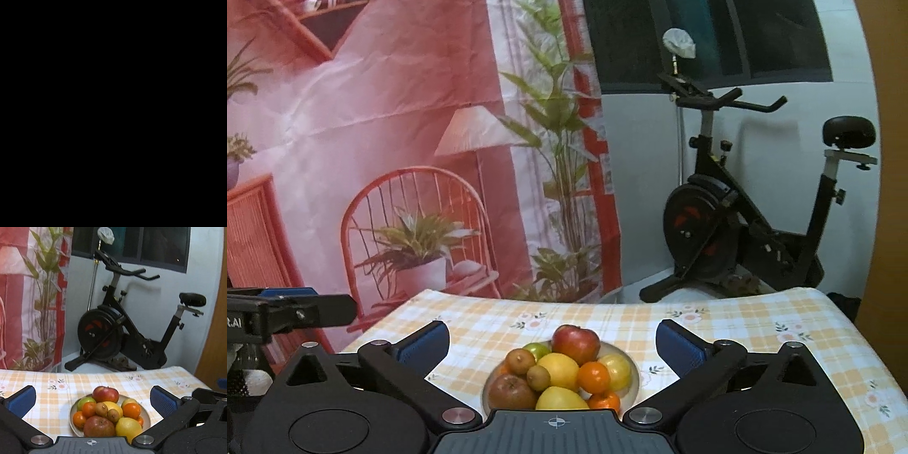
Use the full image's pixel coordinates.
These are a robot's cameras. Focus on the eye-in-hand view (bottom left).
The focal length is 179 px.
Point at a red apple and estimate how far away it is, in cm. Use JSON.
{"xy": [105, 394], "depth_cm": 42.4}
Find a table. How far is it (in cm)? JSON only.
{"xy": [53, 382], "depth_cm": 54.8}
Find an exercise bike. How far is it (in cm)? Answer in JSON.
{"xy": [127, 336], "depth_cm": 144.5}
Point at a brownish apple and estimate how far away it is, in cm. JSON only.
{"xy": [99, 426], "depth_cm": 32.5}
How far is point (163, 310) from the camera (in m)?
1.46
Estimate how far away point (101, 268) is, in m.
1.73
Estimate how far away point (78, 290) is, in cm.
167.3
